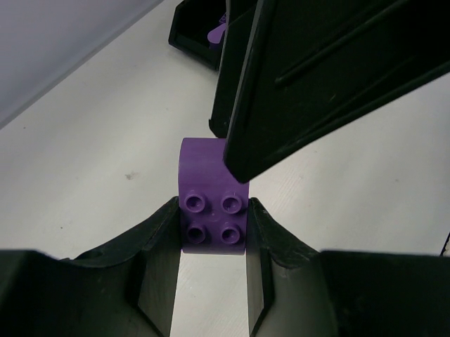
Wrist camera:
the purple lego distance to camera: 12 centimetres
